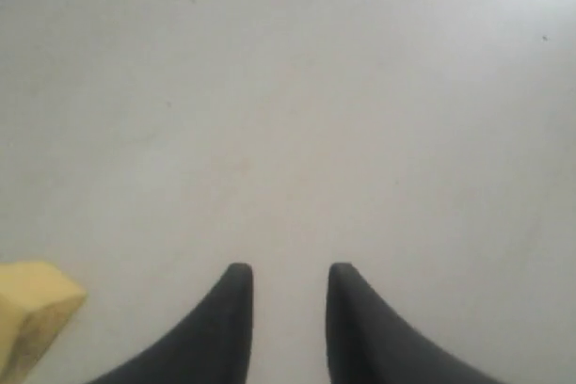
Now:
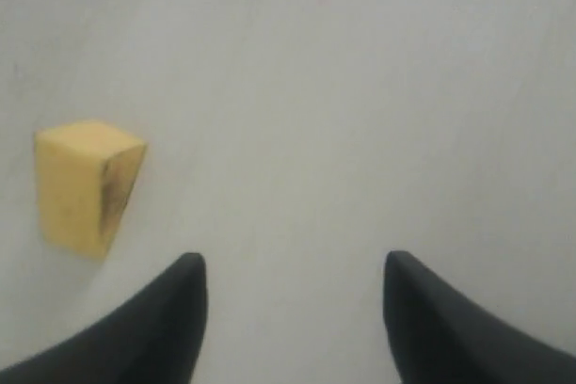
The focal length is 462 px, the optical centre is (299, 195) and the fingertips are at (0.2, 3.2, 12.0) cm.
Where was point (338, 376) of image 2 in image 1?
out of view
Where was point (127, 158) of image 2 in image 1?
[55, 311]
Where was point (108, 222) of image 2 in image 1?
[10, 376]
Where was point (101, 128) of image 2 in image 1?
[44, 271]
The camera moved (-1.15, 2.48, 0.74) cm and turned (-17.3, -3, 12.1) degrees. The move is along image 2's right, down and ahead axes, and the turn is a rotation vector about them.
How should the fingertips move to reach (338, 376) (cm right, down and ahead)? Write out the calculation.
In image 1: out of view, so can't triangulate
Depth by eye ≈ 24.6 cm
Right of the camera = (x − centre x) × depth ÷ focal length = (338 − 299) × 24.6 ÷ 462 = 2.1 cm
Down from the camera = (y − centre y) × depth ÷ focal length = (376 − 195) × 24.6 ÷ 462 = 9.6 cm
Offset = (right, down, depth) − fingertips = (2.1, 9.6, 24.6) − (0.2, 3.2, 12.0) = (1.9, 6.4, 12.6) cm
Between the fingers? no
